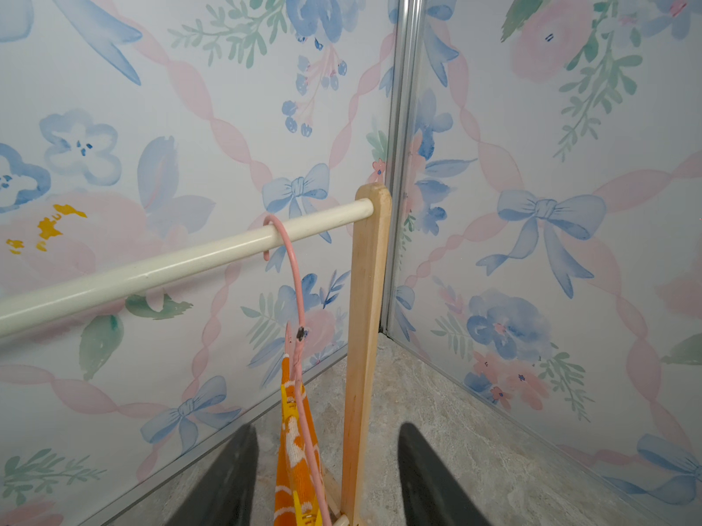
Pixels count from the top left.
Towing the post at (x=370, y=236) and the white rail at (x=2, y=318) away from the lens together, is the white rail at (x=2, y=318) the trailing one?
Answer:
yes
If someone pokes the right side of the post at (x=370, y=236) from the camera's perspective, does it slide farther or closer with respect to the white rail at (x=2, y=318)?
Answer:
closer
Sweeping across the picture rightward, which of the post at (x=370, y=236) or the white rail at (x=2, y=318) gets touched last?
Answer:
the post
